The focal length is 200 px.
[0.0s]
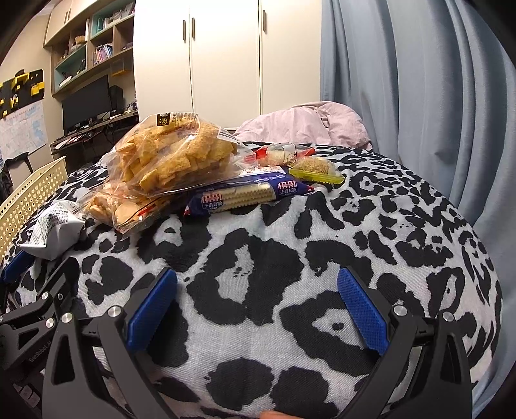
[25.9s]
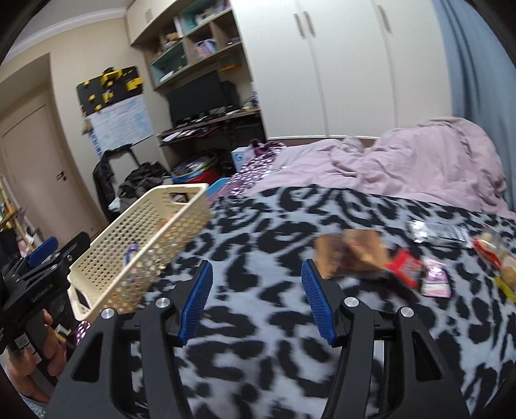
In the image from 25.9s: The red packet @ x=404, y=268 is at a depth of 137 millimeters.
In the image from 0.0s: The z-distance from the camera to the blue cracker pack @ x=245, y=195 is 174 millimeters.
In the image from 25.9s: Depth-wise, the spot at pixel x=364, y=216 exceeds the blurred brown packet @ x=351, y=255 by 70 millimeters.
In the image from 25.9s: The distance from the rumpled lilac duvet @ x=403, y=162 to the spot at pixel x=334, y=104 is 619 millimeters.
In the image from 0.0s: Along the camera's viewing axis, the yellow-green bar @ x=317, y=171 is 196 millimeters out.
